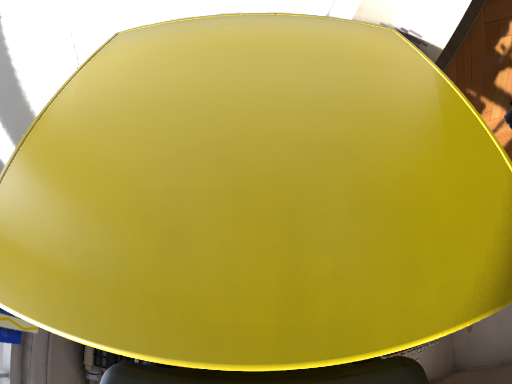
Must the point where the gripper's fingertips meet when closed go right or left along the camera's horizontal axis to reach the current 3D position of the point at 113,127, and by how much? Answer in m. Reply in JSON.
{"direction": "left", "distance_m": 0.033}

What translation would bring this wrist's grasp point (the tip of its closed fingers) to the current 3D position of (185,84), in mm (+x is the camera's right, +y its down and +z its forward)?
(-19, -45, -85)

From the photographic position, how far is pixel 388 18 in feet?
0.287

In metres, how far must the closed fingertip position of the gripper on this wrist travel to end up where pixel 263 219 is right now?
0.106

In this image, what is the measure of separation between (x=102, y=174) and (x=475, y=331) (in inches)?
289.32

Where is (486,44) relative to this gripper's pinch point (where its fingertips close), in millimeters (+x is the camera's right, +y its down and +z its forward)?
(1037, -684, 450)

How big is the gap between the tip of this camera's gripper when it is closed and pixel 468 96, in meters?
1.403

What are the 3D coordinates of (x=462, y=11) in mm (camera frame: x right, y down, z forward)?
(113, -99, 71)

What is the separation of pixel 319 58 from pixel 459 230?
0.187 ft

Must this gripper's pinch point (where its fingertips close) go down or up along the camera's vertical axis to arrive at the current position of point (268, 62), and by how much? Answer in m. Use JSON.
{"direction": "up", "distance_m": 0.054}

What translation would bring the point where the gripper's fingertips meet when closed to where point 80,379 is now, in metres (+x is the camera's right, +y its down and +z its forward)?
(-1.111, 1.166, 0.778)

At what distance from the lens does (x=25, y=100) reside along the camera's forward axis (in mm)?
113

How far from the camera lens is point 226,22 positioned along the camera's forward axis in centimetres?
8.2

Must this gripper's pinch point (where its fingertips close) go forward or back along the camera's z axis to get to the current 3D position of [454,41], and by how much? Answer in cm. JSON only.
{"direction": "forward", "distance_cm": 49.3}

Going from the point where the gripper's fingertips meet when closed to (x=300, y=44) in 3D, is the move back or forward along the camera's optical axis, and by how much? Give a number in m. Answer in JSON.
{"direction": "back", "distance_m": 0.071}

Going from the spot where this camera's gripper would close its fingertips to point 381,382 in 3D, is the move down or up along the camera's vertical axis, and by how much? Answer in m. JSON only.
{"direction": "down", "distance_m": 0.021}

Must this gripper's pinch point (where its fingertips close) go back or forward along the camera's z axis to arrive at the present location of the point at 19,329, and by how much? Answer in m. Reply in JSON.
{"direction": "forward", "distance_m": 0.226}

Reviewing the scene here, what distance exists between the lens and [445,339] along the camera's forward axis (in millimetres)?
4141

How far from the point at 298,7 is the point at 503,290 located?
124mm

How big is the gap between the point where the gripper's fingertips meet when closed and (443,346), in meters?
7.361
